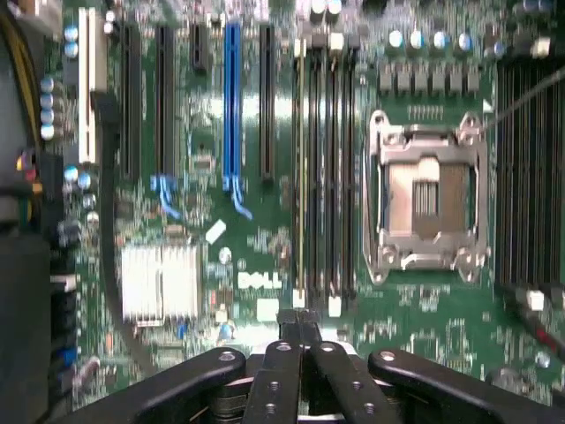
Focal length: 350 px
Can you tell how far the empty CPU socket at (427, 199) is from the camera, in centimetres? Roughly is fine.
The z-distance from the camera to the empty CPU socket at (427, 199) is 21 centimeters.
What depth would a depth sensor at the camera report for pixel (155, 283), in centimetres? Roughly is fine.
The distance between the camera and pixel (155, 283) comes out to 20 centimeters.
In this image, is the heatsink at (158, 281) over 35 centimeters away from the camera? Reply YES or NO.
NO.
What's the z-distance of the ram at (300, 167) from the camera, in centimetres? Roughly is fine.
Measured from the camera, the ram at (300, 167) is 21 centimeters away.
